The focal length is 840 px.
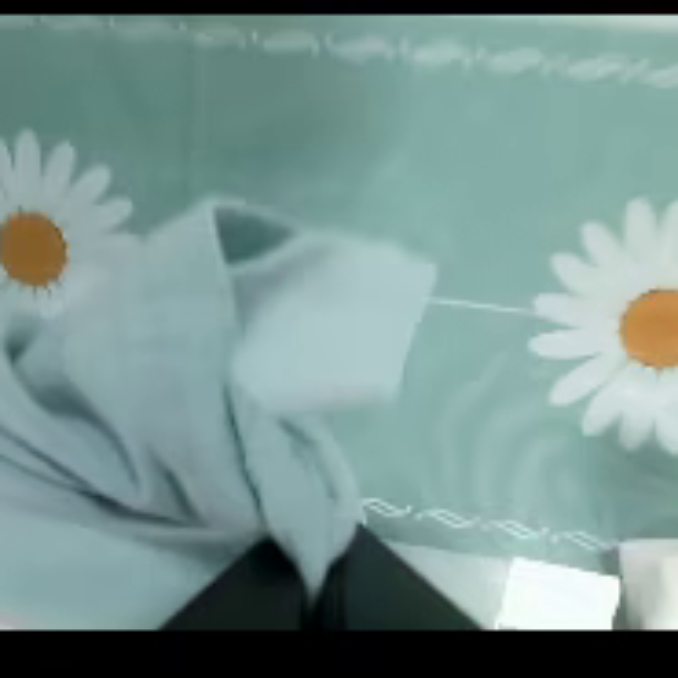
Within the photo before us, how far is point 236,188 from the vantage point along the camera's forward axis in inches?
16.68

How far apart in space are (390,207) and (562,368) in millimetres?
119

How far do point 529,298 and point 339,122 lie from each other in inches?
5.01

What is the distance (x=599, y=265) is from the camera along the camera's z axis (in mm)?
414

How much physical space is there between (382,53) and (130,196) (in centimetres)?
14.4

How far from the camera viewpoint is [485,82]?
1.310ft

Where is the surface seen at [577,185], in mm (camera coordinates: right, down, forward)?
(113, -73, 406)

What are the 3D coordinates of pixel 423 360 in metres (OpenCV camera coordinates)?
(0.043, 0.011, 0.434)

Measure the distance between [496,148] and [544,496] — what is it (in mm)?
182

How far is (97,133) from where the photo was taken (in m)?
0.424

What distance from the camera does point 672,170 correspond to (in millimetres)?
400

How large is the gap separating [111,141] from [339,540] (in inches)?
12.22

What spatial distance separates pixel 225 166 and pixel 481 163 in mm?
126

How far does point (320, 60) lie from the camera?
1.328 feet

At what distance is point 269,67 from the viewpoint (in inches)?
16.06

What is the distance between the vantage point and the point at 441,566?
461 millimetres

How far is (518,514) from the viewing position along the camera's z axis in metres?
0.451

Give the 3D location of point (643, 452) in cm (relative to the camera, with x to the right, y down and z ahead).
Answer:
(15.6, 5.8, 43.5)
